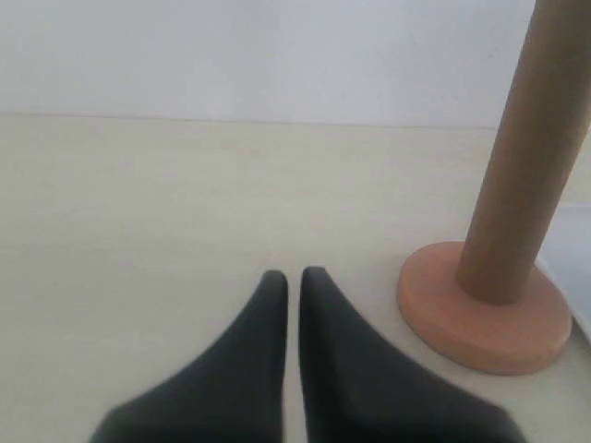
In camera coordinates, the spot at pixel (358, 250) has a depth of 42.9 centimeters.
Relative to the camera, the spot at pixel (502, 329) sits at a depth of 32.7 centimeters.
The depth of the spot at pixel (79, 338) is 33.2 centimeters.
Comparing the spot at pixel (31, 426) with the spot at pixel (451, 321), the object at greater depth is the spot at pixel (451, 321).
